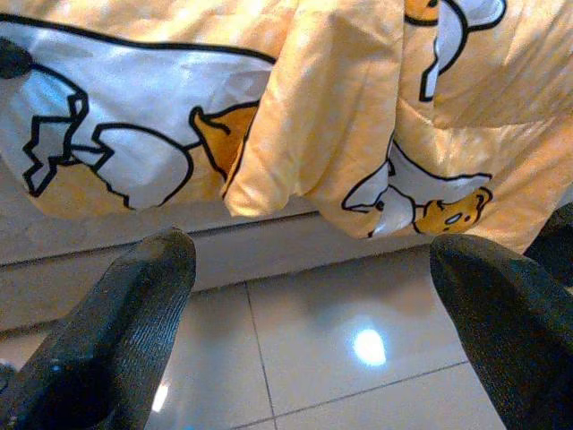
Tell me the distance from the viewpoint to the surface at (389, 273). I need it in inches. 32.8 inches, roughly.
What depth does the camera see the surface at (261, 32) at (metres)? 0.291 metres, roughly.
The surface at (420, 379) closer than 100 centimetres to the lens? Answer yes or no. Yes
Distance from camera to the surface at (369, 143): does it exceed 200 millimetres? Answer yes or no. Yes
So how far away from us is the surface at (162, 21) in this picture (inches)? Close to 11.0 inches.
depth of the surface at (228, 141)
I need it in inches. 13.7 inches.
